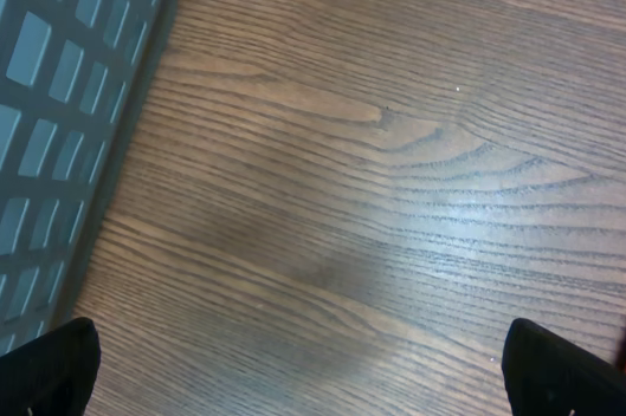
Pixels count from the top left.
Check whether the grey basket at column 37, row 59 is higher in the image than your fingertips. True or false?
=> true
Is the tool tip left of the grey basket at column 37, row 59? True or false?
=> false
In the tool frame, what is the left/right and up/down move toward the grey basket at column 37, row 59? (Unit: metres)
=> left: 0.099 metres and up: 0.058 metres
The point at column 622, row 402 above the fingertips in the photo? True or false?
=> false
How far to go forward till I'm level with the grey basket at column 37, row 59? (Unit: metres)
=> 0.085 metres
